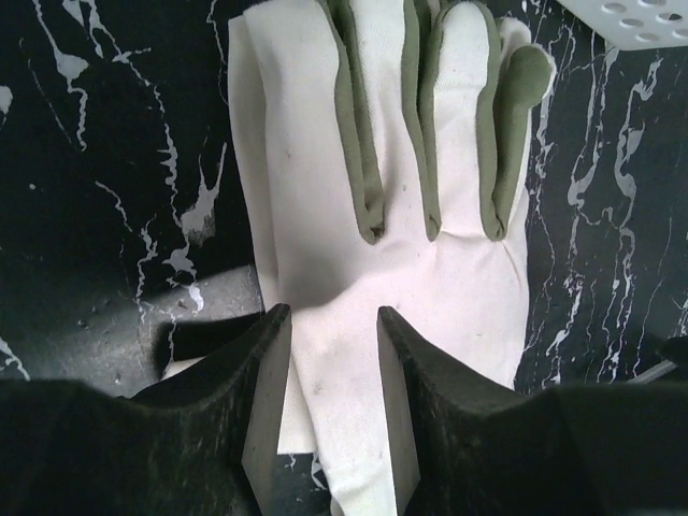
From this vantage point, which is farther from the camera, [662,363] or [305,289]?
[662,363]

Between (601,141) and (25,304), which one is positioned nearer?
(25,304)

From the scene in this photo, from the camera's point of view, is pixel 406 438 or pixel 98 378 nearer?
pixel 406 438

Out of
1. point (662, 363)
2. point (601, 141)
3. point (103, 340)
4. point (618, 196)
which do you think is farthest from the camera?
point (662, 363)

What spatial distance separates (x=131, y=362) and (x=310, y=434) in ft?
0.255

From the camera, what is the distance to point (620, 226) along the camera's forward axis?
0.272 meters

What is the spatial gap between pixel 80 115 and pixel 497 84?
148 millimetres

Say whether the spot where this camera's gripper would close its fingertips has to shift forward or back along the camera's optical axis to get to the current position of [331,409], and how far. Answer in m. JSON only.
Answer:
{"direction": "forward", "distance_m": 0.022}

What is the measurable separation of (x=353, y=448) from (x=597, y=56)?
23.1cm

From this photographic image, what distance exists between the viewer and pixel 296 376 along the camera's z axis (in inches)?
6.54

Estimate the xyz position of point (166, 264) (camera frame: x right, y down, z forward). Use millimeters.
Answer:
(-63, 1, 156)

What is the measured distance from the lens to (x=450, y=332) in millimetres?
205

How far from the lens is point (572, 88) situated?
21.6 cm

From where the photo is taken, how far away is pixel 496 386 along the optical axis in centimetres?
7.9

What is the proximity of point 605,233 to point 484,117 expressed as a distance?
0.156m

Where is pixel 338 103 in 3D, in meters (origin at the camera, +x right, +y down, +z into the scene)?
(0.001, -0.050, 0.132)

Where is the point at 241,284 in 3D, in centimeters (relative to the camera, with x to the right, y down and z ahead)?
(-3.8, 0.9, 17.1)

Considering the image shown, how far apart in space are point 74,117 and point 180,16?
0.152 ft

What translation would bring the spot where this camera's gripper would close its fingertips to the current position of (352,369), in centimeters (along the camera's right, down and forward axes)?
(0.7, 2.6, 2.4)

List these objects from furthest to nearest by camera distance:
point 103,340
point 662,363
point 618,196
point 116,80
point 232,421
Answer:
point 662,363 → point 618,196 → point 103,340 → point 116,80 → point 232,421

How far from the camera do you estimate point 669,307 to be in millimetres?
335

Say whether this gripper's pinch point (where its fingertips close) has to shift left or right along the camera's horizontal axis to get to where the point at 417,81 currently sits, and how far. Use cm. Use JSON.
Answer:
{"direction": "right", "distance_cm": 3.0}

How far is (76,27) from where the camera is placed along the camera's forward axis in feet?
0.405

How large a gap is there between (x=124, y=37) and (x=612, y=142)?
25.3 centimetres

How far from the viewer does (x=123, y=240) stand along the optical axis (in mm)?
147

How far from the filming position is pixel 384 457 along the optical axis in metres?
0.196

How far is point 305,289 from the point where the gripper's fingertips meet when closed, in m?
0.014
